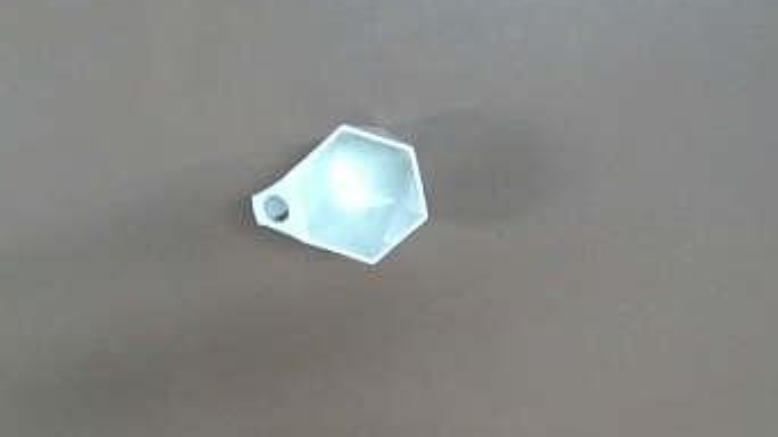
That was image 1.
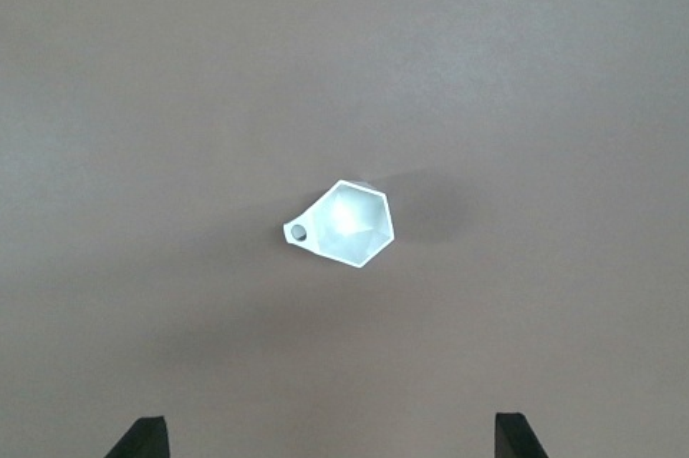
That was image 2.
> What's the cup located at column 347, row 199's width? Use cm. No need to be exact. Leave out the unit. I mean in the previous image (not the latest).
10
